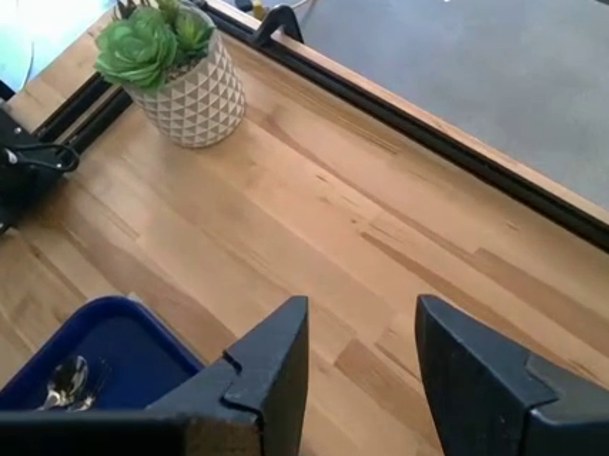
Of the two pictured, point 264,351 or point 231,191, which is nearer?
point 264,351

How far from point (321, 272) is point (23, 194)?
16.93 inches

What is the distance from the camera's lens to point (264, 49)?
679 millimetres

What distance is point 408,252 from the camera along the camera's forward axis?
0.527 m

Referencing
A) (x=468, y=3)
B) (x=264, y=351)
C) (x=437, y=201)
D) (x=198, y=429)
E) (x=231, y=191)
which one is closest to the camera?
(x=198, y=429)

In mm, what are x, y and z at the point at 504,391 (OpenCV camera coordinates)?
(28, 23, 64)

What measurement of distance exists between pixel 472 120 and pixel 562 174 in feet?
1.100

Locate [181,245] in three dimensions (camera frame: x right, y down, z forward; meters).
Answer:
(-0.154, 0.023, 0.590)

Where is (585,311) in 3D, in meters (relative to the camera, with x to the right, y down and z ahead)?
(0.291, 0.086, 0.463)

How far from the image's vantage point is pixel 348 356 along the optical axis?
0.496 m

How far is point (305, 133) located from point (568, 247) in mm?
345

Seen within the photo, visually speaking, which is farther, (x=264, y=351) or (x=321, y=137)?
(x=321, y=137)

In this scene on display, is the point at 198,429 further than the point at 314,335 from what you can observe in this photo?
No

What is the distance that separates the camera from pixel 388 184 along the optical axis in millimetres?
564

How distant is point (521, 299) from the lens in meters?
0.481

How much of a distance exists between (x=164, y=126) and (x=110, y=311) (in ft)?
0.781

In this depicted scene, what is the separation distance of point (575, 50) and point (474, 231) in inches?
56.21

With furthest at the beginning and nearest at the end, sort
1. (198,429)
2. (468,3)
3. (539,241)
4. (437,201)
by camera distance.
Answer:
(468,3) > (437,201) > (539,241) > (198,429)

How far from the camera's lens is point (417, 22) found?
176.0 centimetres

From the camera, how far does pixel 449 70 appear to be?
5.372 feet

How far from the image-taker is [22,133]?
67.9 cm

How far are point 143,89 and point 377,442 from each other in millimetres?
454

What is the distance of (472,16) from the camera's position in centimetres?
171.7
